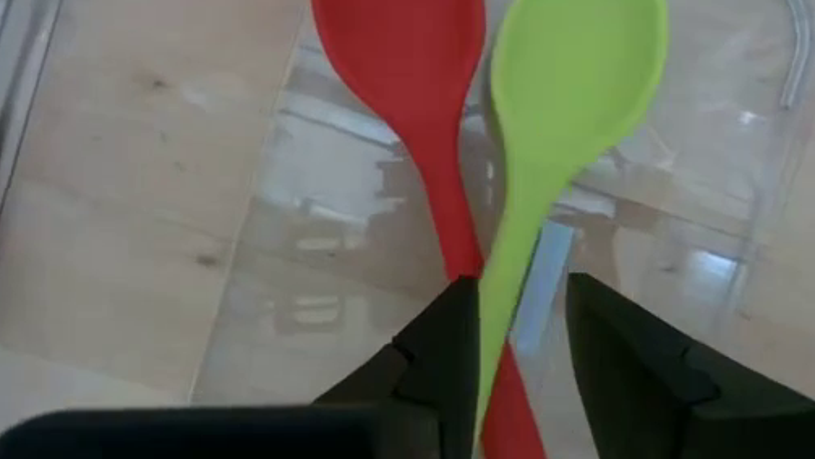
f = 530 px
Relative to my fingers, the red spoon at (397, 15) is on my left.
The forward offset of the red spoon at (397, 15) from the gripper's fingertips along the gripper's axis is 33 mm.
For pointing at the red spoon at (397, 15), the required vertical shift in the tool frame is up.
